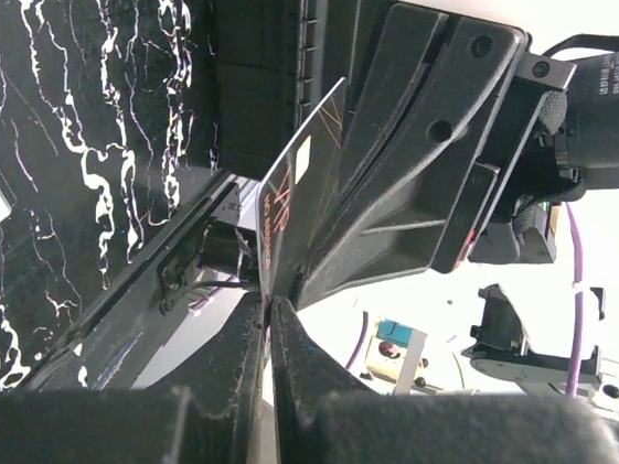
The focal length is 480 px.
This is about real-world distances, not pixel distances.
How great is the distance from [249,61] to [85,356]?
1.095ft

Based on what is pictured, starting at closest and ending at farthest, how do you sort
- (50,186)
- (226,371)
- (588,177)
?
(226,371) → (588,177) → (50,186)

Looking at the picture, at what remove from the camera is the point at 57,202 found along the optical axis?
33.5 centimetres

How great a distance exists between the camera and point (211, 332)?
722 millimetres

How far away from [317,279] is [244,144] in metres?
0.425

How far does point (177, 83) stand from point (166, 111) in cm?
3.1

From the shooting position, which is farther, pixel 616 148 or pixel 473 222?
pixel 616 148

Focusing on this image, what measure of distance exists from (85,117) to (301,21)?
210 mm

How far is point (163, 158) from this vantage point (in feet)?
1.522

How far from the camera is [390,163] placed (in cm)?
17.5

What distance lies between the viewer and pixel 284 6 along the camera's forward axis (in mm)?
441

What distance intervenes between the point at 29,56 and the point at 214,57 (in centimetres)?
25.6

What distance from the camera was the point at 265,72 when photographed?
0.495 metres

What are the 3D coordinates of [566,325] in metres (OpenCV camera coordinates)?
(0.220, 0.081, 0.424)

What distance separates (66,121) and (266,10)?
22.8 centimetres

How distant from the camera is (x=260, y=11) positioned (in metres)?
0.460

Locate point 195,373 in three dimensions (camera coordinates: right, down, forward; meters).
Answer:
(-0.020, 0.024, 0.080)

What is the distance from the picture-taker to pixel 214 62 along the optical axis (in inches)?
20.36

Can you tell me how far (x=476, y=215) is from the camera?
202mm

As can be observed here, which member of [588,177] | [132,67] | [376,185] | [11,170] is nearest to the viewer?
[376,185]

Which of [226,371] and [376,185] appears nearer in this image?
[226,371]

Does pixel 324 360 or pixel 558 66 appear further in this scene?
pixel 558 66

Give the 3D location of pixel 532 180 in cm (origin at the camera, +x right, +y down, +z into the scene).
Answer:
(12.1, -2.8, 27.0)
